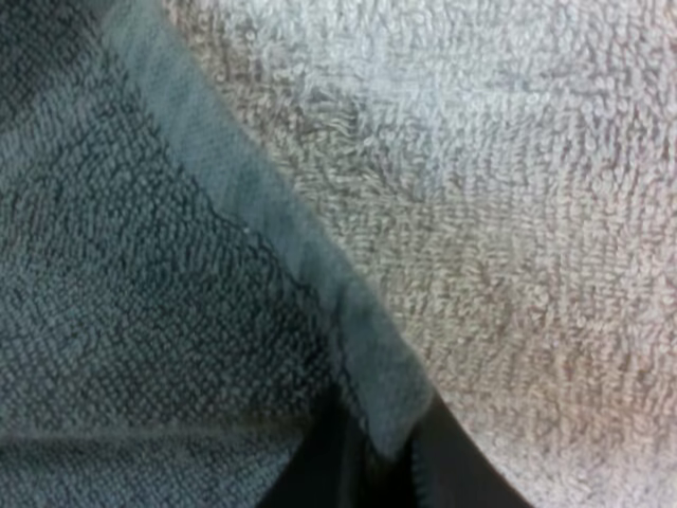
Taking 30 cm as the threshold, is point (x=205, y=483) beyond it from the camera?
No.
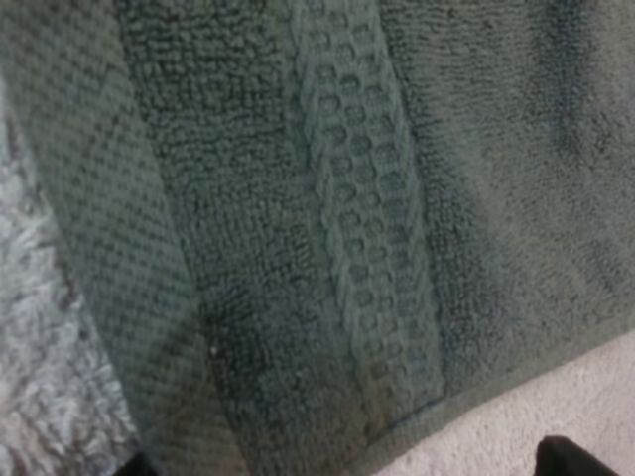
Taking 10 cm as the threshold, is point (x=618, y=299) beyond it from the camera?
Yes.
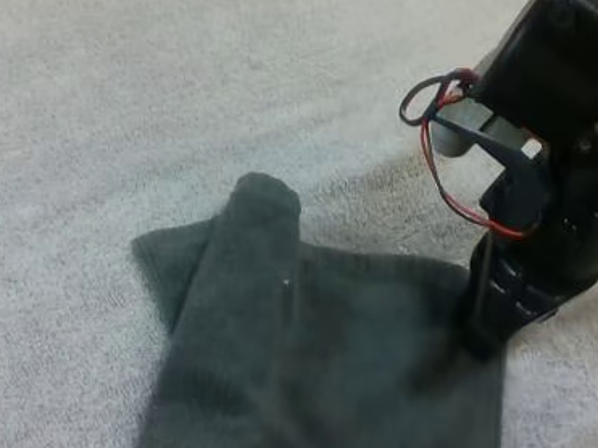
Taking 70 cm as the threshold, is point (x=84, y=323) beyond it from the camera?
No.
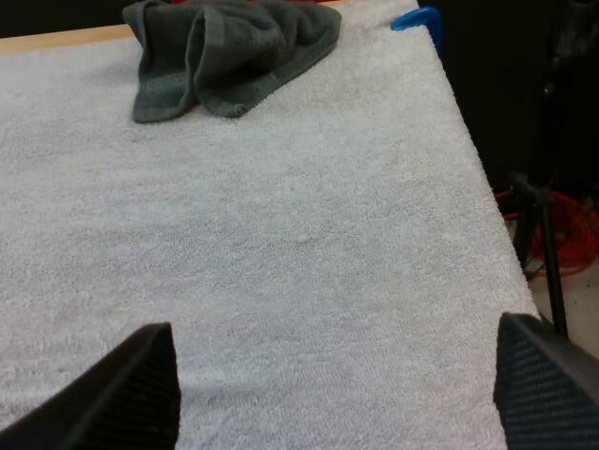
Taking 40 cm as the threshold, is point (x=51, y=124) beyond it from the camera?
Yes.
